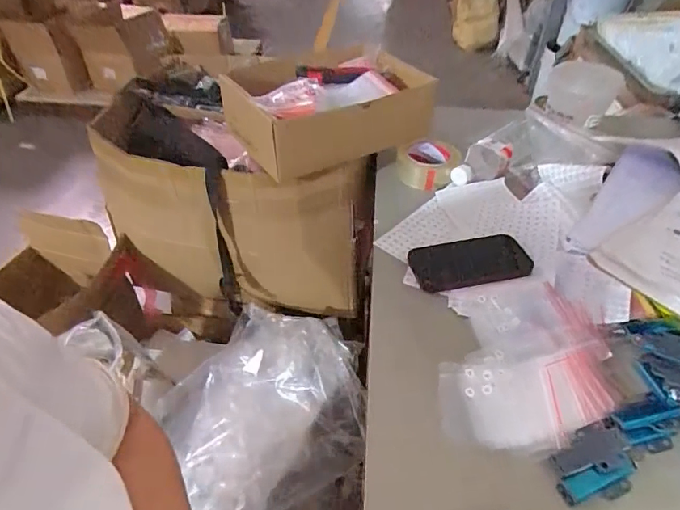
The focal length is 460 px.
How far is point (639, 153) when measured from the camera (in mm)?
662

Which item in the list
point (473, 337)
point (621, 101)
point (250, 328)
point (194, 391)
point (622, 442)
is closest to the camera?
point (622, 442)

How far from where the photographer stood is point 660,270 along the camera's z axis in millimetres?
503

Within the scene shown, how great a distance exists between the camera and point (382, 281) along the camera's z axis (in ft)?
2.082

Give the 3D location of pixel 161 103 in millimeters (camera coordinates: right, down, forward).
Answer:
(-398, -339, 1024)

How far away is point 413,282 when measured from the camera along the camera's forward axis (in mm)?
640

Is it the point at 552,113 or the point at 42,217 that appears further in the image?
the point at 42,217

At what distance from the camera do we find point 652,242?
0.541 meters

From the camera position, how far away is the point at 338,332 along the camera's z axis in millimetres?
1054

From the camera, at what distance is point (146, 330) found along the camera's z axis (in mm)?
1153

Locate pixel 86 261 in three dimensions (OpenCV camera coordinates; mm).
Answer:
(-590, 15, 1067)

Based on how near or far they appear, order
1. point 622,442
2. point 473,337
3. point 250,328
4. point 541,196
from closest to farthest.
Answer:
point 622,442, point 473,337, point 541,196, point 250,328

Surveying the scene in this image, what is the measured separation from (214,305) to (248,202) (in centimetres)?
37.7

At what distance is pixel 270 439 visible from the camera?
2.668 feet

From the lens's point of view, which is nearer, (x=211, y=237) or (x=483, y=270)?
(x=483, y=270)

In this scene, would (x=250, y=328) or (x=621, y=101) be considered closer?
(x=250, y=328)

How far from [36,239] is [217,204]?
0.568 m

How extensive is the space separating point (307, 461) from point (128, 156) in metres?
0.617

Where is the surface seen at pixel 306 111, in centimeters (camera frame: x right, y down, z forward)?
(-4.9, -20.7, 66.5)

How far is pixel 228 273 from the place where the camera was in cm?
90.5

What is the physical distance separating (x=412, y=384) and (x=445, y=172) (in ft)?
1.334

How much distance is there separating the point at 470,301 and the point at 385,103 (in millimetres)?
340

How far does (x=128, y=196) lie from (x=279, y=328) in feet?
1.284
